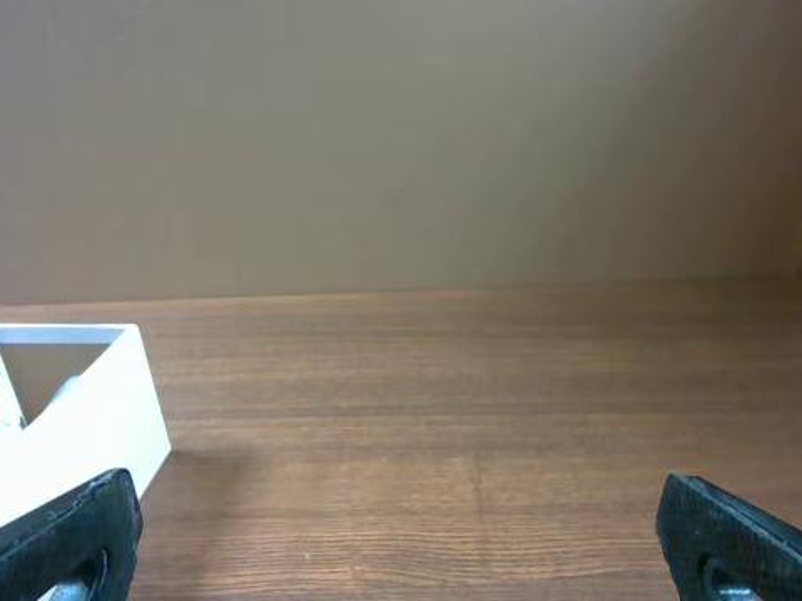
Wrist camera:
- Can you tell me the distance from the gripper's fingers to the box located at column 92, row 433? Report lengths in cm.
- 26.7 centimeters
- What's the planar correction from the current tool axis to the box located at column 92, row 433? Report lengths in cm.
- left 17.6 centimeters; down 11.8 centimeters
